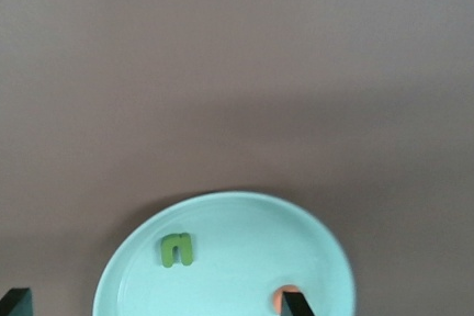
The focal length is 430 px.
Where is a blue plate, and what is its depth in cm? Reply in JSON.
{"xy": [257, 244], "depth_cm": 32.9}
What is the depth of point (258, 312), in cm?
34.5
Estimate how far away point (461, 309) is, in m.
0.367
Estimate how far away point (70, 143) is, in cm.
30.4
